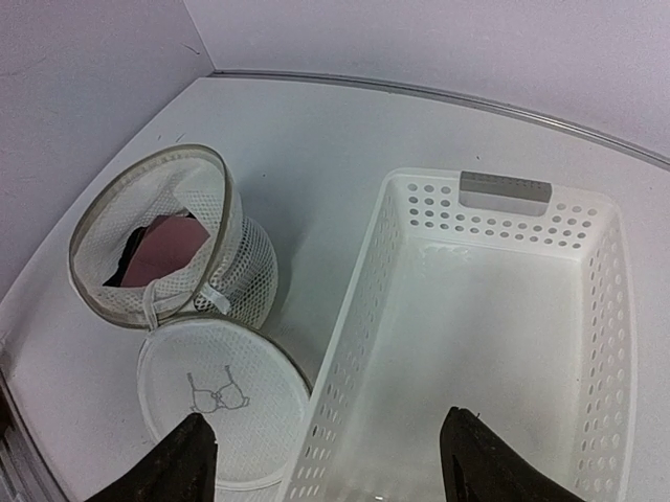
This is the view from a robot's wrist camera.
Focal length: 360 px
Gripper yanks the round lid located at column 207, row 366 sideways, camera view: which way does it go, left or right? right
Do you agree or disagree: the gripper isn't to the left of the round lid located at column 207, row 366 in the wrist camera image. agree
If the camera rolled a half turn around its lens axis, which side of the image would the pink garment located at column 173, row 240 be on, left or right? right
